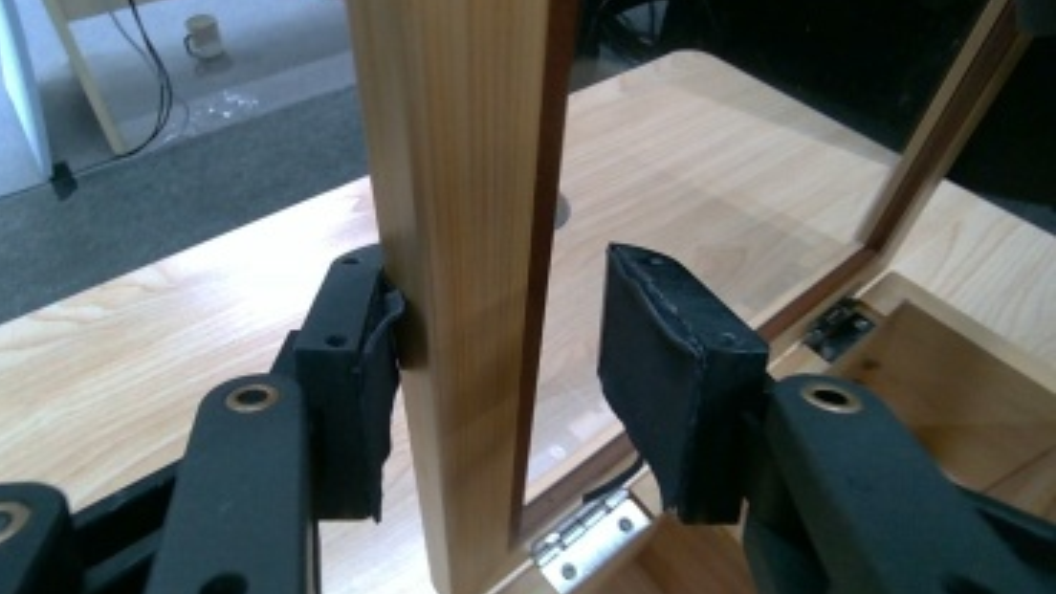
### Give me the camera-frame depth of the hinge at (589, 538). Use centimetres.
Close to 18.9 centimetres.

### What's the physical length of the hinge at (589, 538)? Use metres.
I'd guess 0.036 metres.

